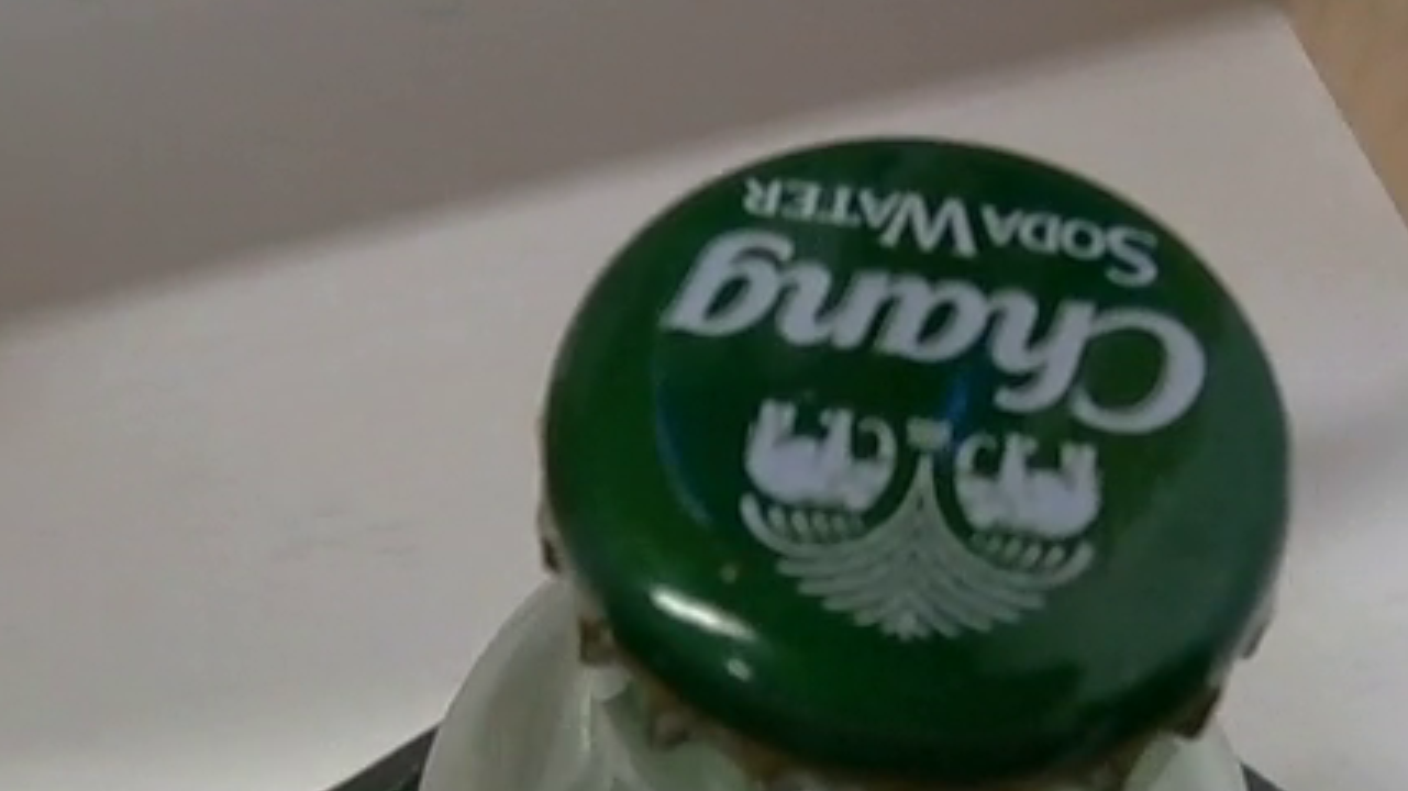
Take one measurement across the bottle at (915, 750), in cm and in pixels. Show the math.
Physical size ≈ 6.9 cm
Edge pixels: (451, 716), (1240, 774)
Apparent size = √((1240 − 451)² + (774 − 716)²) = 791 px
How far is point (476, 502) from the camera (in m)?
0.248
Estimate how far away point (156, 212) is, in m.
0.278
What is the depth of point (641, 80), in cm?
29.0
